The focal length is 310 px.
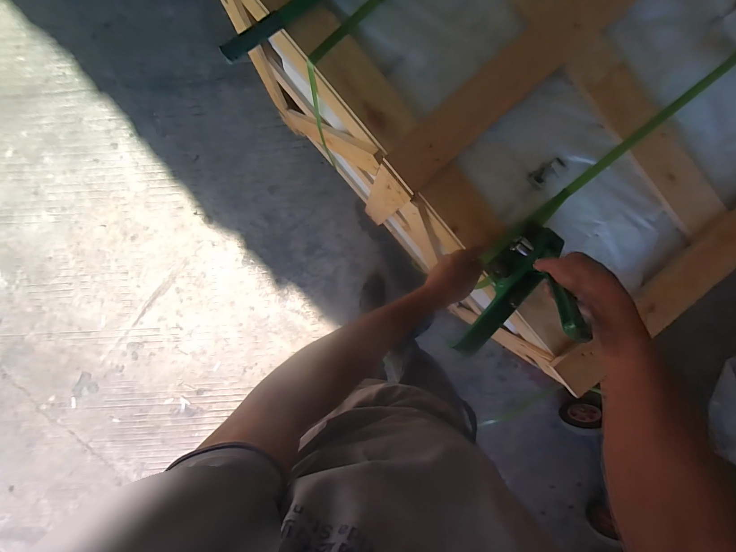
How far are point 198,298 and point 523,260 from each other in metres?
1.326

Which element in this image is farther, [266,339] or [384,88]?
[266,339]

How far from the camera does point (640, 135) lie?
1.724ft

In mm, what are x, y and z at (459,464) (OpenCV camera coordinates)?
(84, 173, 288)

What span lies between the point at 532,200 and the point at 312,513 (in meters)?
0.566

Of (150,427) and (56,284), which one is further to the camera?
(150,427)

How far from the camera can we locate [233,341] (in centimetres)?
143.2

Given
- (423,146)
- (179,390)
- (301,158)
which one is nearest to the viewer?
(423,146)

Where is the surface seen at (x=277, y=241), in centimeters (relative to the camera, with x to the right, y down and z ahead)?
(-39.3, -15.0, 136.0)

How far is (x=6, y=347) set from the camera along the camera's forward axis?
1499 mm

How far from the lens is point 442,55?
1.763ft

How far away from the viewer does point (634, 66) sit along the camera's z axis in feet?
1.838

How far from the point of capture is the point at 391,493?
23.5 centimetres

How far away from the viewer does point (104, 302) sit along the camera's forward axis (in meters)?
1.411

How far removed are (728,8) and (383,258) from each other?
1.071m

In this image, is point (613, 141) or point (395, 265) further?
point (395, 265)

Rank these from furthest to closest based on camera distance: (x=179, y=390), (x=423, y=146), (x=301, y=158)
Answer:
1. (x=179, y=390)
2. (x=301, y=158)
3. (x=423, y=146)

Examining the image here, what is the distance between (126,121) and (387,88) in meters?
1.364

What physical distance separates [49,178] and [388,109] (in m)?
1.552

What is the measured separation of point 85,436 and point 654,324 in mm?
2286

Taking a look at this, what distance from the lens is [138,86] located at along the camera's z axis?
1.340 meters

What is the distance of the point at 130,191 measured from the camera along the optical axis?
1315 mm

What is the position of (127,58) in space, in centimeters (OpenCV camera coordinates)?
(-101.3, -91.7, 132.1)
